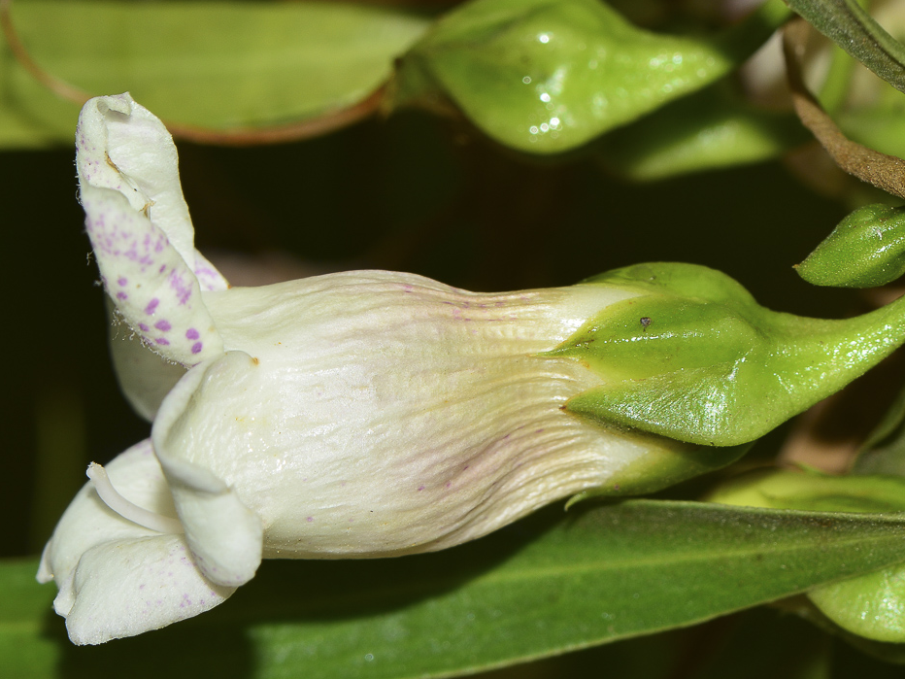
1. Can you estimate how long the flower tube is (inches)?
1 in
